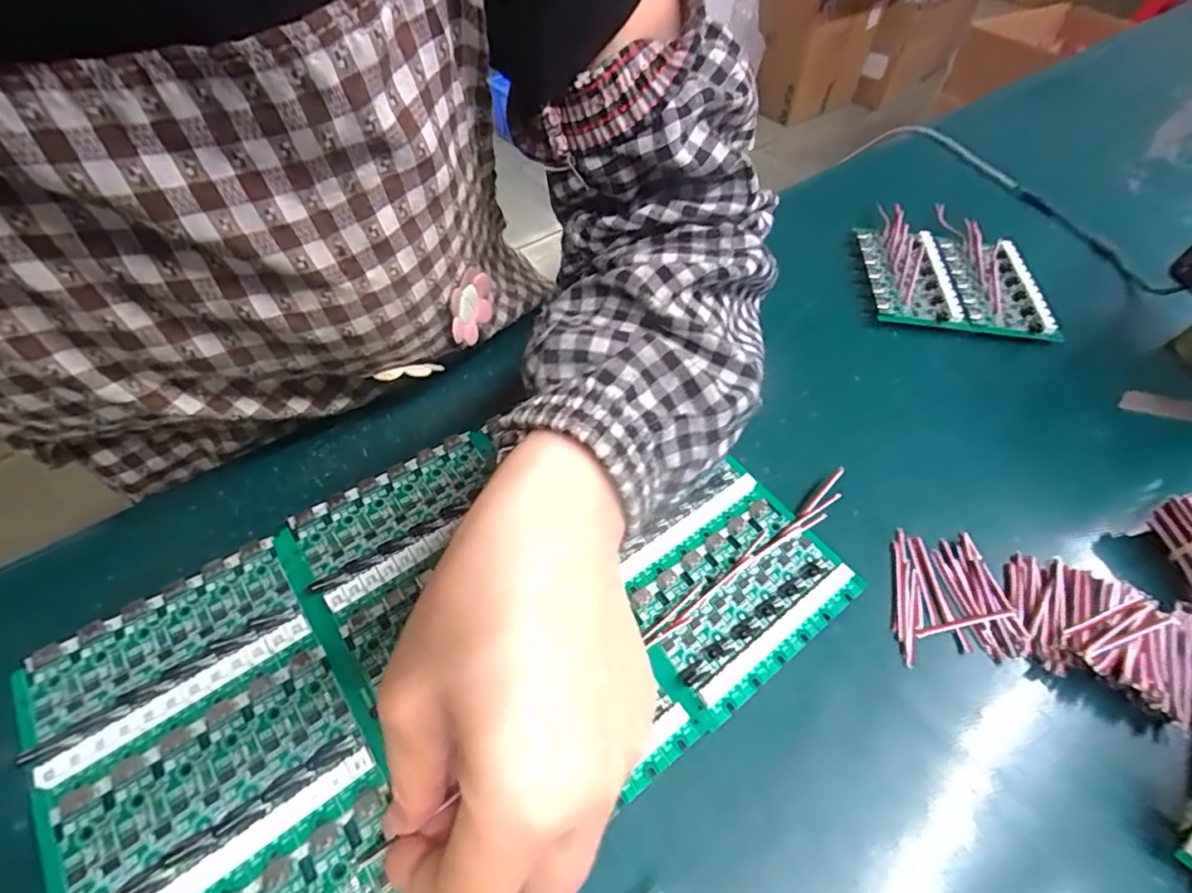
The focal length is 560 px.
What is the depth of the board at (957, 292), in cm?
40.8
